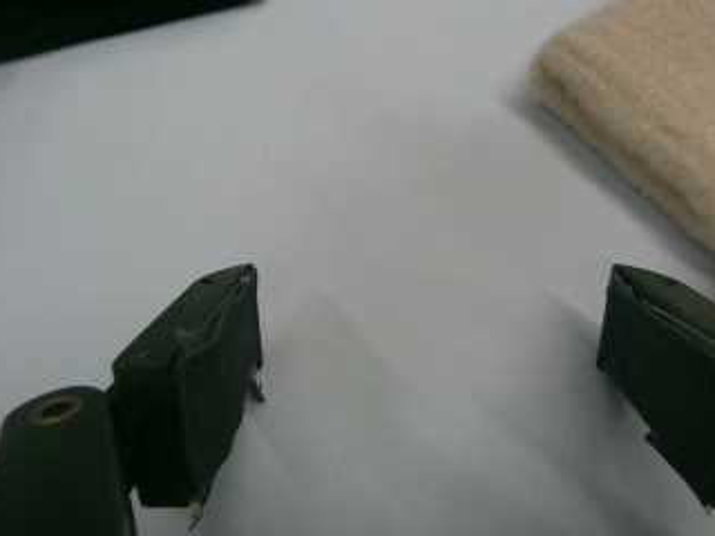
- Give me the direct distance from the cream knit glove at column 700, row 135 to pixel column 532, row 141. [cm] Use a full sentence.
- The estimated distance from pixel column 532, row 141 to the cream knit glove at column 700, row 135 is 4.0cm.
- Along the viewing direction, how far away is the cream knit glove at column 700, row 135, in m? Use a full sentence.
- From the lens, the cream knit glove at column 700, row 135 is about 0.108m away.
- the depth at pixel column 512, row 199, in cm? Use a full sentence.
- Pixel column 512, row 199 is at a depth of 12.3cm.
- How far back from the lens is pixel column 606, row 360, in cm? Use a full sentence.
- Pixel column 606, row 360 is at a depth of 9.7cm.
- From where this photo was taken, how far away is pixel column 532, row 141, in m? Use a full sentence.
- The depth of pixel column 532, row 141 is 0.132m.
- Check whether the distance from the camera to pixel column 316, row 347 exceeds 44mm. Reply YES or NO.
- YES
